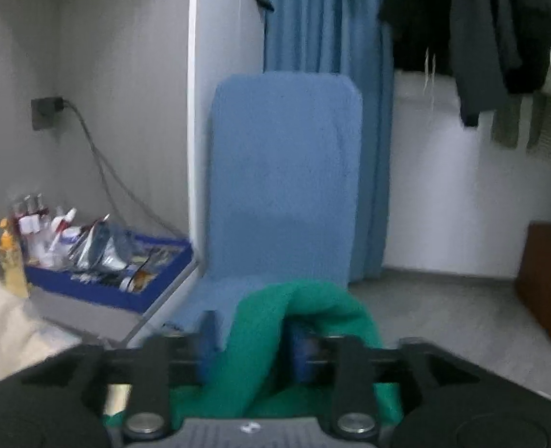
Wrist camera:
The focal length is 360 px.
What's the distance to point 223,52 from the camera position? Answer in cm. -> roughly 100.1 centimeters
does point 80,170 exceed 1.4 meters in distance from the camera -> no
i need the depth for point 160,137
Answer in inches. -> roughly 34.9 inches
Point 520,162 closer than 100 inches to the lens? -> yes
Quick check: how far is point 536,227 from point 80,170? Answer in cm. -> roughly 202.8 centimeters
